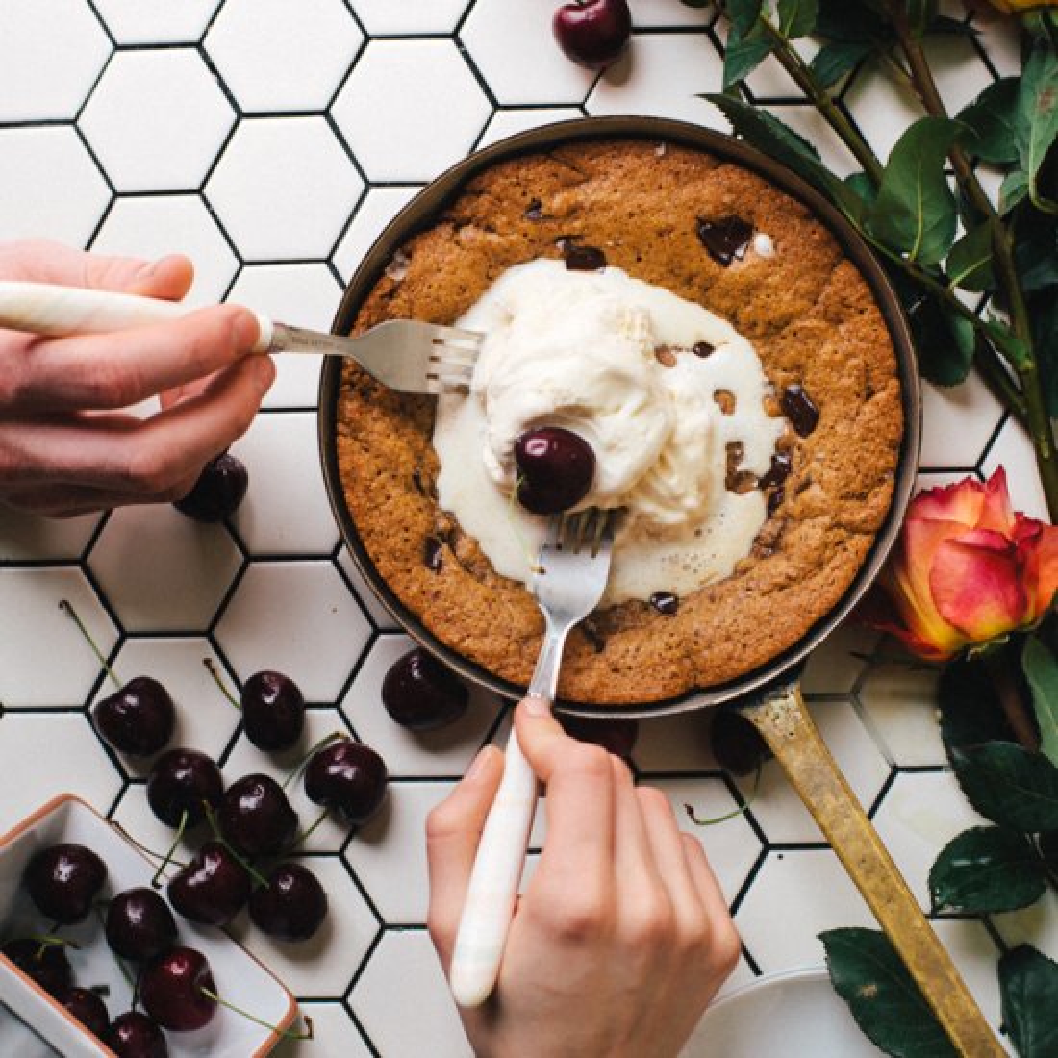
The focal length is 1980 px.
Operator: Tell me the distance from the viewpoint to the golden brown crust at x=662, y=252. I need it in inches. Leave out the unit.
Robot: 26
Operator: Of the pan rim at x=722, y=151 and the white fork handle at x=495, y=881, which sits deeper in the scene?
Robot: pan rim
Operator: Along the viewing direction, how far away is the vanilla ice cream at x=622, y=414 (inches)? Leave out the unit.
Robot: 25
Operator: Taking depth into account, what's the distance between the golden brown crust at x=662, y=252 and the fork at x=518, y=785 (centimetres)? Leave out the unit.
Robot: 20
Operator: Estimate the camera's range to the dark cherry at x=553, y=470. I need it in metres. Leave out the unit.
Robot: 0.62
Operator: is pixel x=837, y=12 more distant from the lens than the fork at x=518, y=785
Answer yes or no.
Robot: Yes
